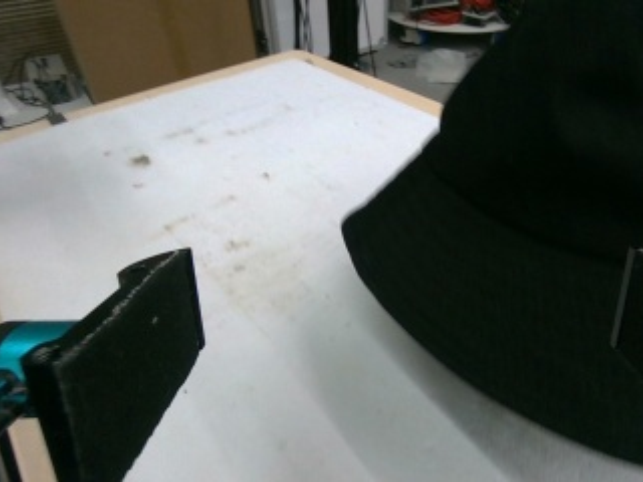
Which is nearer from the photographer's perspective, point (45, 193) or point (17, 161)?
point (45, 193)

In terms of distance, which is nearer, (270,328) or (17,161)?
(270,328)

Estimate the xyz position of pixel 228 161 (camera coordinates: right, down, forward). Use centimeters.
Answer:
(-10.7, -9.2, 51.9)

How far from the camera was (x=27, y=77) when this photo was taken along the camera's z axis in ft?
7.221

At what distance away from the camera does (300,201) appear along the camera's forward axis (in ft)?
1.463

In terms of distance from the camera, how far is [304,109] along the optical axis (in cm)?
61.7

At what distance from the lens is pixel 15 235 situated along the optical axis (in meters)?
0.439

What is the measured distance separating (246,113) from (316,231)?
0.284 meters

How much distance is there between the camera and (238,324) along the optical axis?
33.2cm

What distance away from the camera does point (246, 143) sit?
0.550 metres

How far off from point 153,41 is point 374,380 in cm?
202.1

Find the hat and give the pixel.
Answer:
(579, 201)

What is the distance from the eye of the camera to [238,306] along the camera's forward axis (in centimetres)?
34.6

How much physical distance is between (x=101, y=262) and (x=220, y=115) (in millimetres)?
295

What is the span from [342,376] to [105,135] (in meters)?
0.477

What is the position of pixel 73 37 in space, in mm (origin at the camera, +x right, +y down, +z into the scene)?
(-966, -799, 1788)

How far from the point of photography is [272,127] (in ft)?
1.898

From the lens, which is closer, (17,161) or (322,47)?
(17,161)
